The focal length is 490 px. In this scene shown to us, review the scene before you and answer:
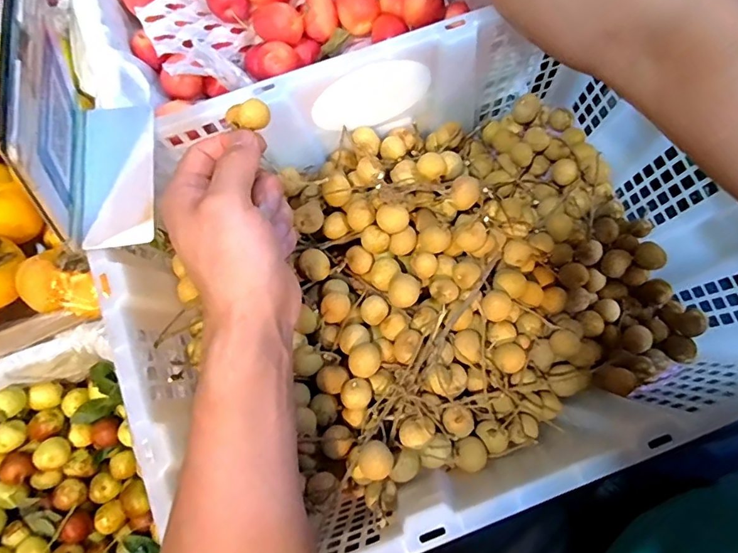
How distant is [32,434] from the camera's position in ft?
1.865

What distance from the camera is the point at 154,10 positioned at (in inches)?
19.88

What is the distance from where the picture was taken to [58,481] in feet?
1.883

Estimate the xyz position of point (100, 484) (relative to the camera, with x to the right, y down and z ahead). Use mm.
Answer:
(-293, 229, 573)

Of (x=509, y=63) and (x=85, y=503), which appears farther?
(x=85, y=503)

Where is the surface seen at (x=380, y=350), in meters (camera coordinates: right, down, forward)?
(0.012, 0.061, 0.404)

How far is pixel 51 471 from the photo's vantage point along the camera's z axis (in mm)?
558

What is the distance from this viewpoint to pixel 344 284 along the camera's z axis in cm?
43.8

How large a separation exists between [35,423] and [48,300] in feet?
0.626

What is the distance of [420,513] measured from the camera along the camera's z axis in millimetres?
314

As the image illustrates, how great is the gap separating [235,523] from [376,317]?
19.6 centimetres

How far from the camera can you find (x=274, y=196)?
30.1 cm

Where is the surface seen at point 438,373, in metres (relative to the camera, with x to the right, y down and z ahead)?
(0.057, 0.078, 0.390)

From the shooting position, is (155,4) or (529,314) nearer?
(529,314)

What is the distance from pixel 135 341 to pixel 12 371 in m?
0.266

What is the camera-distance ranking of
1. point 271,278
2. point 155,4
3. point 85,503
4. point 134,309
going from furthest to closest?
1. point 85,503
2. point 155,4
3. point 134,309
4. point 271,278

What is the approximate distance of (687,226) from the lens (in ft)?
1.288

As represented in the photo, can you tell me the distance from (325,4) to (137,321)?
355 mm

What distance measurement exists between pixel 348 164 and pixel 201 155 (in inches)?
7.33

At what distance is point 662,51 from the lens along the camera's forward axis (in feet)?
0.930

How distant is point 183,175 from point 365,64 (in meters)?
0.183

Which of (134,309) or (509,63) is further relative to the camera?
(509,63)

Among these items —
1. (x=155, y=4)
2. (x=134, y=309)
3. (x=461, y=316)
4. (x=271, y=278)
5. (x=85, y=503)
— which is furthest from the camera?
(x=85, y=503)
